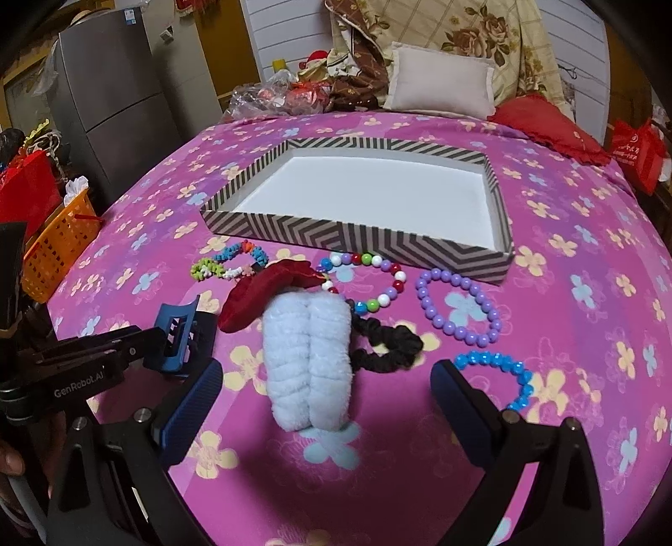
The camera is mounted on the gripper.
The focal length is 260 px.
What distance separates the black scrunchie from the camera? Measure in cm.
16.1 cm

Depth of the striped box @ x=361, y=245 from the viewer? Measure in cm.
21.8 cm

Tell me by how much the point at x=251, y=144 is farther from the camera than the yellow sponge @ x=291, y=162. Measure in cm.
I can't spot any yellow sponge.

